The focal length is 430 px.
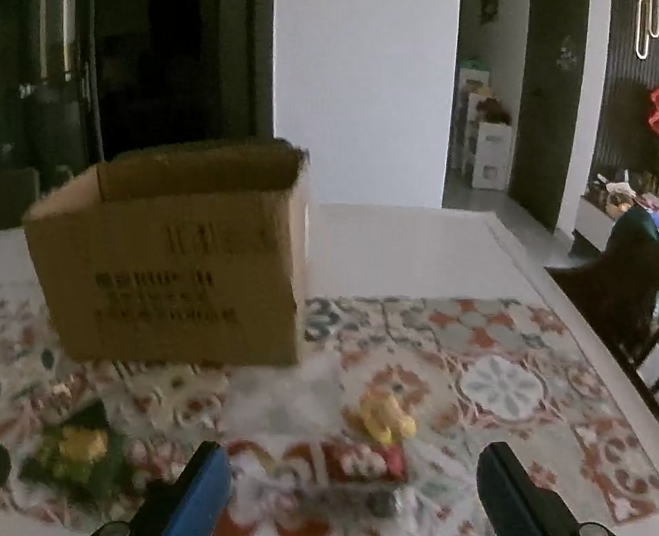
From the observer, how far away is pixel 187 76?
1.47 m

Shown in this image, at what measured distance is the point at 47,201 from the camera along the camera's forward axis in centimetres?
31.5

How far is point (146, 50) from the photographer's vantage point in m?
1.39

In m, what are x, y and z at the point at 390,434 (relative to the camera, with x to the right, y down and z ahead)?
(0.041, 0.111, 0.267)

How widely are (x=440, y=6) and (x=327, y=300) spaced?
1223 mm

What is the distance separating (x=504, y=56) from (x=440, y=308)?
3717 mm

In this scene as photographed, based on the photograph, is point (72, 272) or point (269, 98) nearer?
point (72, 272)

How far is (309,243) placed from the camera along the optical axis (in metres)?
0.57

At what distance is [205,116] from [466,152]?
258.7 cm

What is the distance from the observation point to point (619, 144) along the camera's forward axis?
203.1 centimetres

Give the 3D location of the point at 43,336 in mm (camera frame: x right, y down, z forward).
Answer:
(-314, 62, 384)

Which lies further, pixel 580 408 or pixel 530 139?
pixel 530 139

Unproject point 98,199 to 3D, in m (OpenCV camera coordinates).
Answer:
(-0.251, -0.082, 0.414)

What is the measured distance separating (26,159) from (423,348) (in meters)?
1.94

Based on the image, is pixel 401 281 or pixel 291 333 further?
pixel 401 281

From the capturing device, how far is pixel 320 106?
1.35m

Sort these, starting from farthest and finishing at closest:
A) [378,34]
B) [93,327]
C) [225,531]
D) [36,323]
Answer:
[378,34], [36,323], [93,327], [225,531]

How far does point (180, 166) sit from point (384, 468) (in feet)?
1.10

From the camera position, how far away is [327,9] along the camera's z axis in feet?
3.91

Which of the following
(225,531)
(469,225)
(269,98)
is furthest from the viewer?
(269,98)

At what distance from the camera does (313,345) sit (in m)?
0.37

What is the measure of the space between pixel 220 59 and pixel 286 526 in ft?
5.25

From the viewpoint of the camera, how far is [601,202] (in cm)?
197.3
